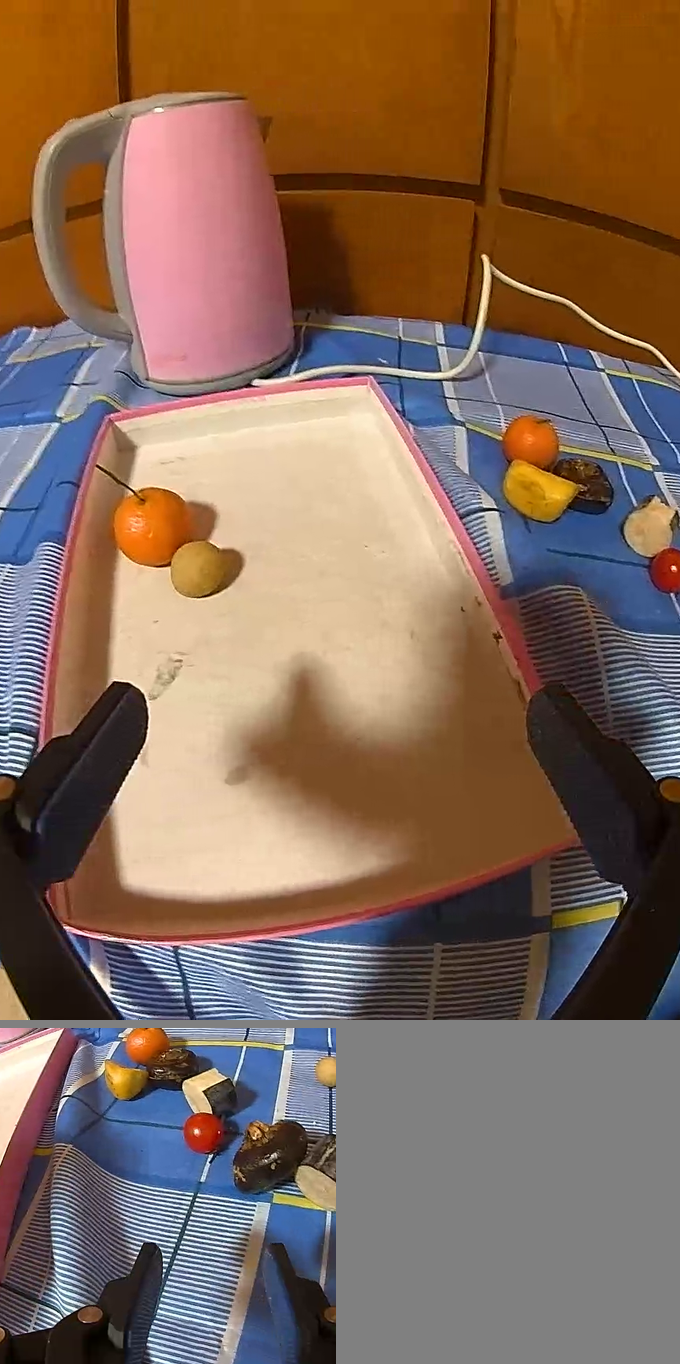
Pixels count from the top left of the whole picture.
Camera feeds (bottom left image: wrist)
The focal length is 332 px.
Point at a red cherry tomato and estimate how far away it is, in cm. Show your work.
Location: (204, 1132)
Edges: (182, 1129), (224, 1137)
Size in pixels = sqrt((224 - 182)**2 + (1137 - 1129)**2) = 43 px
Actual size ~ 2.7 cm
Distance from the camera = focal length * actual size / size in pixels = 332 * 2.7 / 43 = 20.8 cm
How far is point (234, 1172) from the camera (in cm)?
18.6
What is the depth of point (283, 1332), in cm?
8.3
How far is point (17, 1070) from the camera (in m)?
0.340
